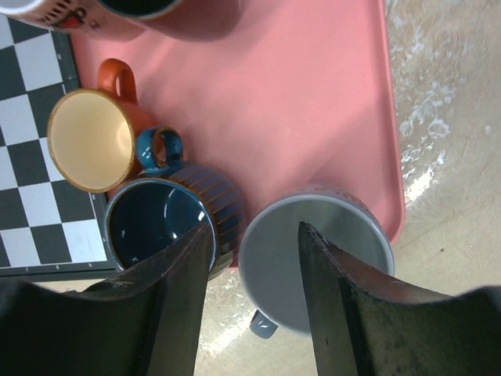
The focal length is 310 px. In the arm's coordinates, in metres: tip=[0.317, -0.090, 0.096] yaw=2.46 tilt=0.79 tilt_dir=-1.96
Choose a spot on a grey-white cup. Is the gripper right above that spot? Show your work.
Grey-white cup: at (268, 256)
Where the gripper would land: (254, 229)
Error right in the picture ≈ 0.005 m
Error up in the picture ≈ -0.017 m
Picture right, in the arm's axes = (cos(yaw), sin(yaw)) = (cos(2.46), sin(2.46)) = (-0.777, 0.630)
Picture up, in the arm's axes = (-sin(yaw), cos(yaw)) = (-0.630, -0.777)
Move = error right × picture right + error up × picture up = 0.005 × (-0.777, 0.630) + (-0.017) × (-0.630, -0.777) = (0.007, 0.016) m
Goal = tip + move = (0.317, -0.090) + (0.007, 0.016) = (0.324, -0.074) m
Length of the move = √(0.007² + 0.016²) = 0.017 m
Lined up (within 0.02 m)? 0.017 < 0.02, so yes
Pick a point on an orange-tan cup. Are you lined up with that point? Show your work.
Orange-tan cup: at (95, 124)
Where the gripper would land: (254, 229)
Error right in the picture ≈ -0.110 m
Error up in the picture ≈ 0.054 m
Picture right, in the arm's axes = (cos(yaw), sin(yaw)) = (cos(2.46), sin(2.46)) = (-0.777, 0.630)
Picture up, in the arm's axes = (-sin(yaw), cos(yaw)) = (-0.630, -0.777)
Move = error right × picture right + error up × picture up = -0.110 × (-0.777, 0.630) + 0.054 × (-0.630, -0.777) = (0.051, -0.111) m
Goal = tip + move = (0.317, -0.090) + (0.051, -0.111) = (0.368, -0.201) m
Length of the move = √(0.051² + (-0.111)²) = 0.122 m
Lined up (within 0.02 m)? 0.122 ≥ 0.02, so no
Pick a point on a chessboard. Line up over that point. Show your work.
Chessboard: at (51, 235)
Where the gripper would land: (254, 229)
Error right in the picture ≈ -0.198 m
Error up in the picture ≈ -0.033 m
Picture right, in the arm's axes = (cos(yaw), sin(yaw)) = (cos(2.46), sin(2.46)) = (-0.777, 0.630)
Picture up, in the arm's axes = (-sin(yaw), cos(yaw)) = (-0.630, -0.777)
Move = error right × picture right + error up × picture up = -0.198 × (-0.777, 0.630) + (-0.033) × (-0.630, -0.777) = (0.175, -0.099) m
Goal = tip + move = (0.317, -0.090) + (0.175, -0.099) = (0.492, -0.189) m
Length of the move = √(0.175² + (-0.099)²) = 0.201 m
Already lined up (within 0.02 m)? 0.201 ≥ 0.02, so no
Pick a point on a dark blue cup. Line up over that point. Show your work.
Dark blue cup: at (171, 215)
Where the gripper would land: (254, 229)
Error right in the picture ≈ -0.089 m
Error up in the picture ≈ -0.012 m (measured parallel to the ground, though from here the point appears above the landing spot)
Picture right, in the arm's axes = (cos(yaw), sin(yaw)) = (cos(2.46), sin(2.46)) = (-0.777, 0.630)
Picture up, in the arm's axes = (-sin(yaw), cos(yaw)) = (-0.630, -0.777)
Move = error right × picture right + error up × picture up = -0.089 × (-0.777, 0.630) + (-0.012) × (-0.630, -0.777) = (0.077, -0.047) m
Goal = tip + move = (0.317, -0.090) + (0.077, -0.047) = (0.394, -0.137) m
Length of the move = √(0.077² + (-0.047)²) = 0.090 m
Already lined up (within 0.02 m)? 0.090 ≥ 0.02, so no
